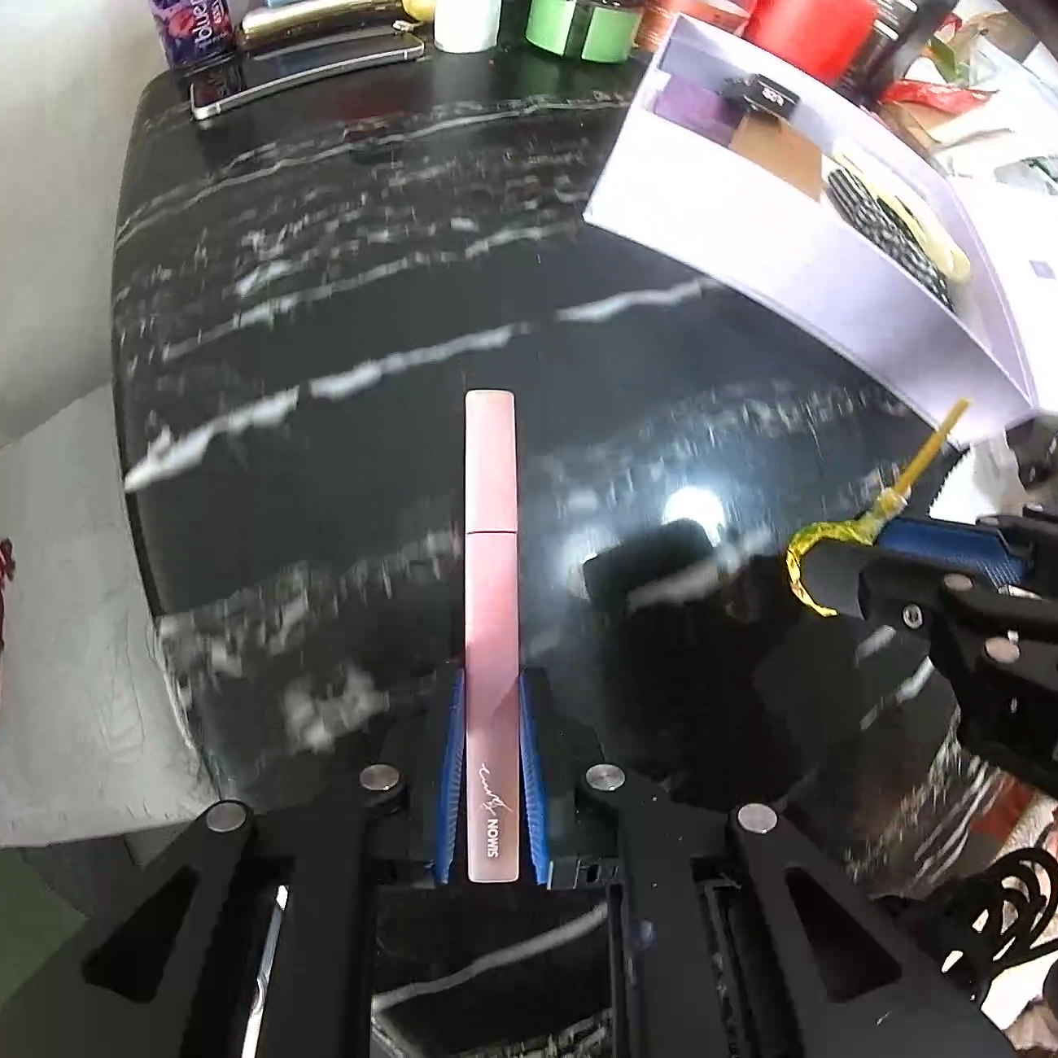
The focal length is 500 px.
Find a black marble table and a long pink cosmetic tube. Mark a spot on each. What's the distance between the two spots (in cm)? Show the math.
Black marble table: pixel (367, 269), depth ~ 15.2 cm
Long pink cosmetic tube: pixel (490, 570), depth ~ 12.4 cm
Offset across the image ~ 11.1 cm
Depth offset = 15.2 - 12.4 = 2.8 cm
Straight-line distance = sqrt(offset across the image**2 + depth offset**2) = sqrt(11.1**2 + 2.8**2) = 11.4 cm
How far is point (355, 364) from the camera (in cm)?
14.4
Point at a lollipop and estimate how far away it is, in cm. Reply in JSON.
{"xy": [816, 532], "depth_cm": 11.4}
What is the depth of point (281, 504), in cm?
13.4
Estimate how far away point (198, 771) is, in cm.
37.0
